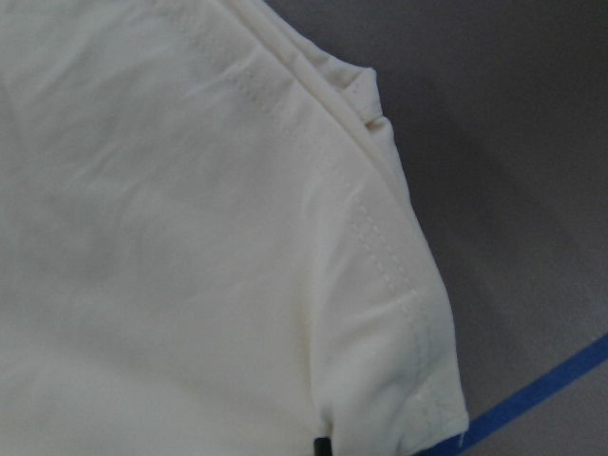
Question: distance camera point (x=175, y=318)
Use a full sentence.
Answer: From the lens, point (x=175, y=318) is about 6.9 inches away.

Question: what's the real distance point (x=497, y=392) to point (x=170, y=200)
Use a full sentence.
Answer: The distance from point (x=497, y=392) to point (x=170, y=200) is 6.4 inches.

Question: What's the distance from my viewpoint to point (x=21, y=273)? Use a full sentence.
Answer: Along the camera's viewing axis, point (x=21, y=273) is 7.3 inches out.

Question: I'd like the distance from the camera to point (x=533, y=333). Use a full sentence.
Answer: The depth at point (x=533, y=333) is 7.4 inches.

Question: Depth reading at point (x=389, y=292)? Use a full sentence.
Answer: From the viewpoint of this photo, point (x=389, y=292) is 5.8 inches away.

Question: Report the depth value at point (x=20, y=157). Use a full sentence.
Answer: The estimated depth of point (x=20, y=157) from the camera is 7.4 inches.

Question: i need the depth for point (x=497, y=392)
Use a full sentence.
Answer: Point (x=497, y=392) lies at roughly 7.5 inches from the camera.

